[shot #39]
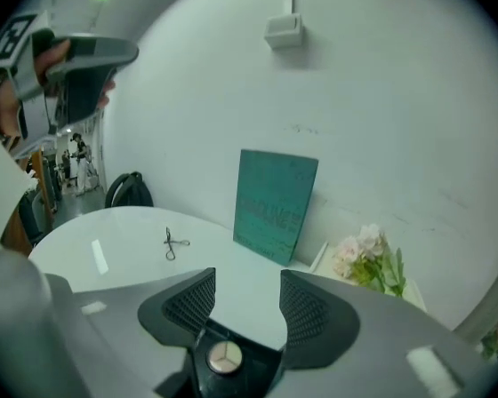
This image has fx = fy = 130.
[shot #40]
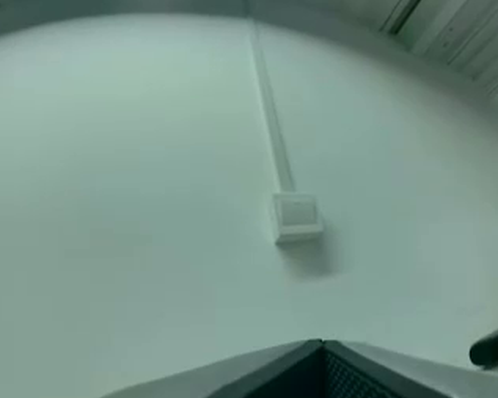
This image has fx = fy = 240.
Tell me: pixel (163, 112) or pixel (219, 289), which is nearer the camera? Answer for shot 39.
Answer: Pixel (219, 289)
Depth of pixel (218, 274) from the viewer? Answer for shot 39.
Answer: 269 mm
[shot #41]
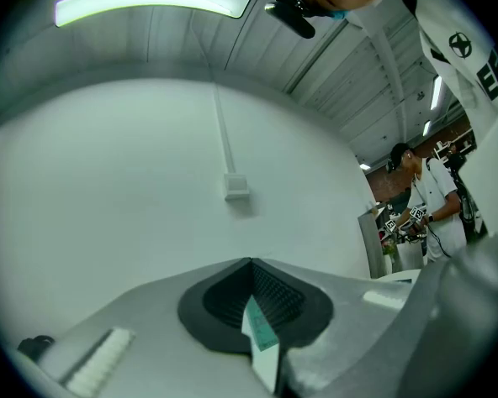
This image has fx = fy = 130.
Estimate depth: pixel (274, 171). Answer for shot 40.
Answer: 513 mm
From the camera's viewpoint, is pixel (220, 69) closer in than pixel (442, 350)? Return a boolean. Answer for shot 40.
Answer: False
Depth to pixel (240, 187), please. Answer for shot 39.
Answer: 329 mm
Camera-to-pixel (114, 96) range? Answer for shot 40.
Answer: 554 mm
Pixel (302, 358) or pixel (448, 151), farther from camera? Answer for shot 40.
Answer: Pixel (448, 151)
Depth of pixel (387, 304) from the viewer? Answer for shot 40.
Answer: 399 mm
